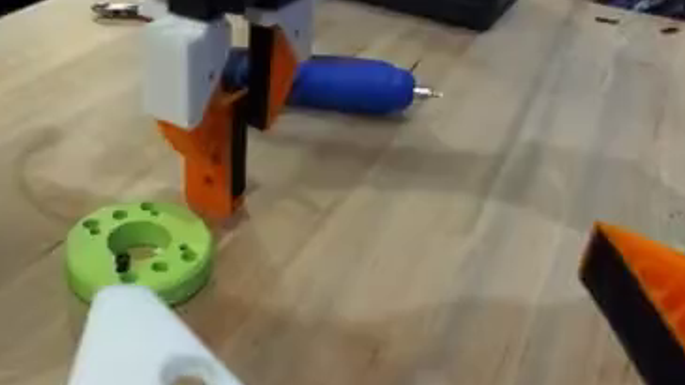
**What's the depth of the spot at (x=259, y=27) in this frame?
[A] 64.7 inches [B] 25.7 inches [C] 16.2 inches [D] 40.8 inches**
C

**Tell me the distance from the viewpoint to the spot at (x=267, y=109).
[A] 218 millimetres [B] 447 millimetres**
B

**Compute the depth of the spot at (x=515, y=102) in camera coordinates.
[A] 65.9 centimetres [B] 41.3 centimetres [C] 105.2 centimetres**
A

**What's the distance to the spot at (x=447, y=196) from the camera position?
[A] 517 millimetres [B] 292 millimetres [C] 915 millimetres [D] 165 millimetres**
A

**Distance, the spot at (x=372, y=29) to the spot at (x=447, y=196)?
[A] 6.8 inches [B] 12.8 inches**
B

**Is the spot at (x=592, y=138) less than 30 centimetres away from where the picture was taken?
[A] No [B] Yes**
A

